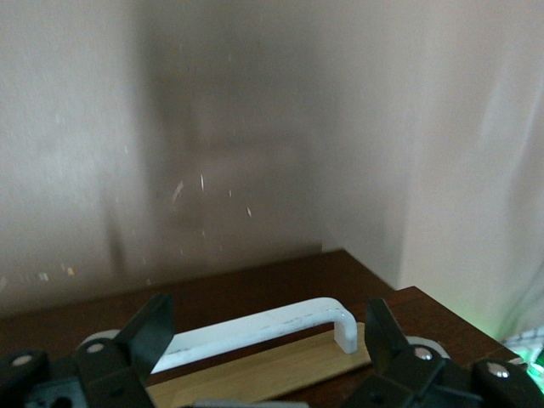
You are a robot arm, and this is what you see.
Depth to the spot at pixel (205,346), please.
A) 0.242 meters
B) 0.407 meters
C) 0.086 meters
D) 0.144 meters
D
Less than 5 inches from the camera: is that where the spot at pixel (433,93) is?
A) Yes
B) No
B
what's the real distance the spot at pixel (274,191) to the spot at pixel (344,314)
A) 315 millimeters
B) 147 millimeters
B
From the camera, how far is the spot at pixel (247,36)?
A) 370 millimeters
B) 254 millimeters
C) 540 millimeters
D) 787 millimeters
B
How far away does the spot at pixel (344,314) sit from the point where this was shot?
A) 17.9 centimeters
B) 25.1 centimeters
A
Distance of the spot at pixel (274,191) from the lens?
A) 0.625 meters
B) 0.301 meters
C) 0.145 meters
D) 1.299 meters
B
